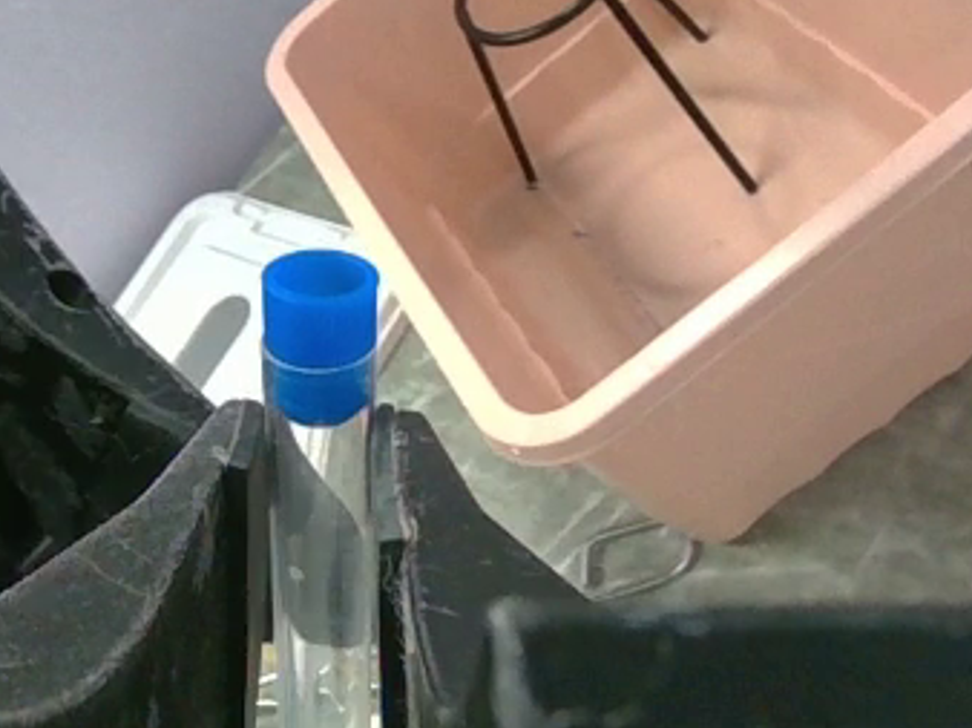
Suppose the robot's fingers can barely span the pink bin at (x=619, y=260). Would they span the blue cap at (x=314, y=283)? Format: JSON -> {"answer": "yes"}
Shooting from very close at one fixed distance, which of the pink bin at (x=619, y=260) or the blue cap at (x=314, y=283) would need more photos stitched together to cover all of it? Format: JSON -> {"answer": "the pink bin"}
